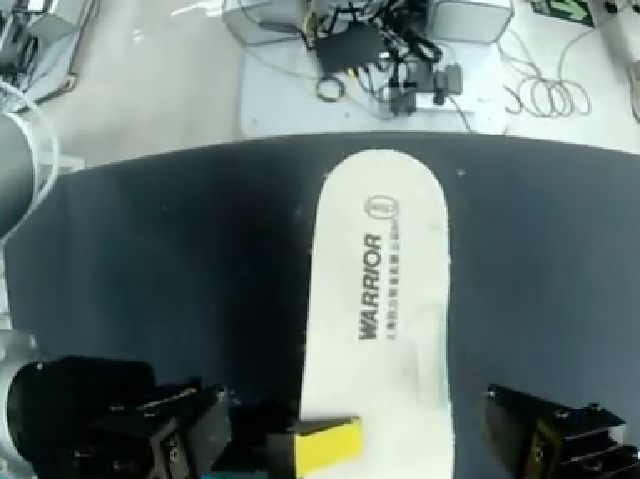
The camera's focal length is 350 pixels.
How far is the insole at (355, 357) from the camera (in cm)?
17.1
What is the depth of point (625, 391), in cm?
31.4
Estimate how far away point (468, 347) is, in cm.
32.3
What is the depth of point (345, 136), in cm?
31.4
